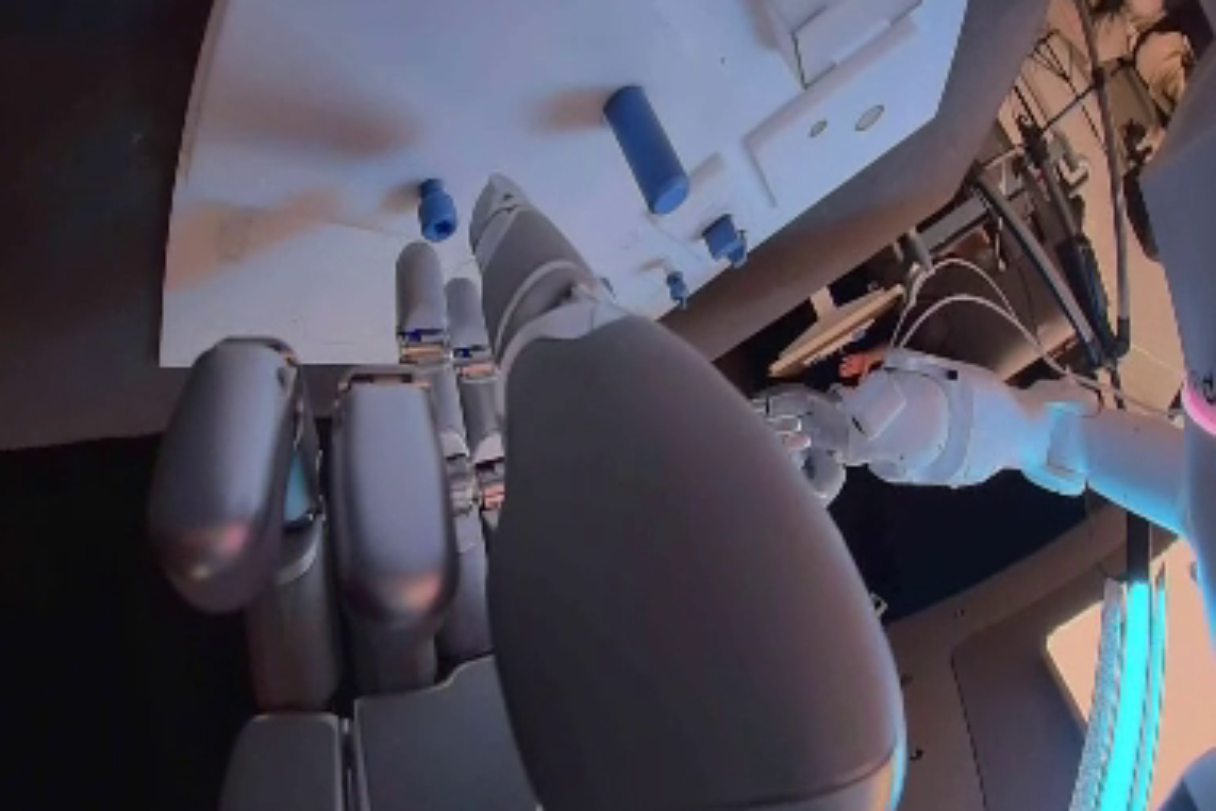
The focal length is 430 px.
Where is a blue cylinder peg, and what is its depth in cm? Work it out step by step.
Location: (649, 154)
Opposite edges: (617, 90), (676, 208)
Apparent size = sqrt((676 - 617)**2 + (208 - 90)**2) = 132 px
True size ~ 4.4 cm
Distance from the camera = focal length * true size / apparent size = 430 * 4.4 / 132 = 14.3 cm
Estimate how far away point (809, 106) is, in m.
0.195
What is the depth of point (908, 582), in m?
2.372
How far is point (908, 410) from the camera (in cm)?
33.5
